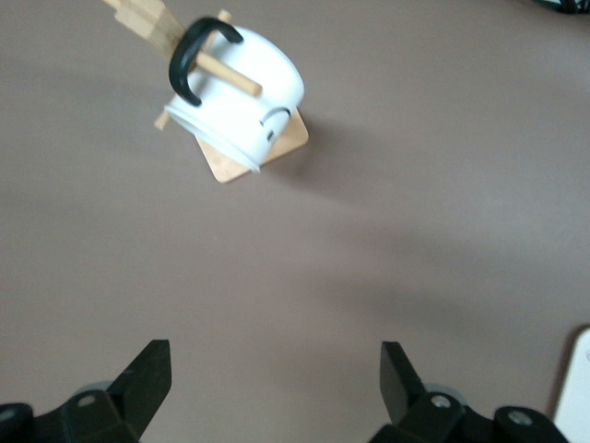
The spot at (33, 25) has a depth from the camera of 55.9 cm.
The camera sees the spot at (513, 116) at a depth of 53.9 cm.
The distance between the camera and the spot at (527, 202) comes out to 55.1 cm.
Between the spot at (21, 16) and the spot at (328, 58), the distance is 48.6 cm.
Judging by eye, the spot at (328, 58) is 54.3 cm from the camera.
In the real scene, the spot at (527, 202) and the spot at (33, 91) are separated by 80.4 cm, point to point.
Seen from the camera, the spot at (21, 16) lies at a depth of 55.9 cm.
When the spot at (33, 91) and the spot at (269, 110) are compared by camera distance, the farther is the spot at (33, 91).
